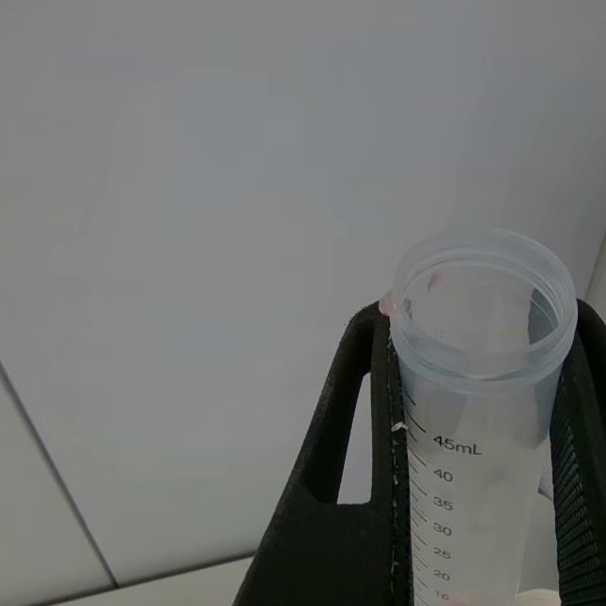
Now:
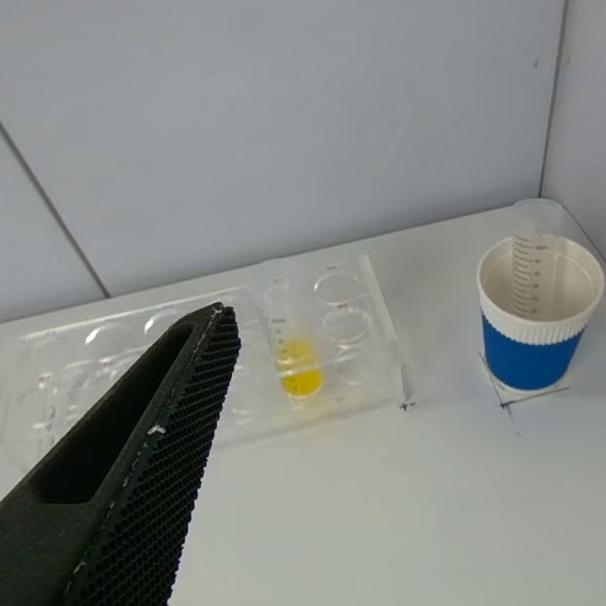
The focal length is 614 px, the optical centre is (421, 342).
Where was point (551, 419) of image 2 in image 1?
out of view
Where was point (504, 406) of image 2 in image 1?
out of view
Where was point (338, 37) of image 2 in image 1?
hidden
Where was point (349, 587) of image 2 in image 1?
out of view
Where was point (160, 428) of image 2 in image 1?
on the gripper
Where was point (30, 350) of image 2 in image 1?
out of view
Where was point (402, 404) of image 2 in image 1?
out of view
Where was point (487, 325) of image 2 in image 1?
out of view
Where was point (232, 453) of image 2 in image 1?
out of view
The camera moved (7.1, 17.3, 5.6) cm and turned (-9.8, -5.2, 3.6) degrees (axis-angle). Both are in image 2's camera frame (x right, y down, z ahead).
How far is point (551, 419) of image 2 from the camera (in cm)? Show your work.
Match in image 1: out of view, so can't triangulate
Depth by eye ≈ 41.4 cm
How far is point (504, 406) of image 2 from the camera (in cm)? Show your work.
Match in image 1: out of view, so can't triangulate
Depth by eye ≈ 42.2 cm
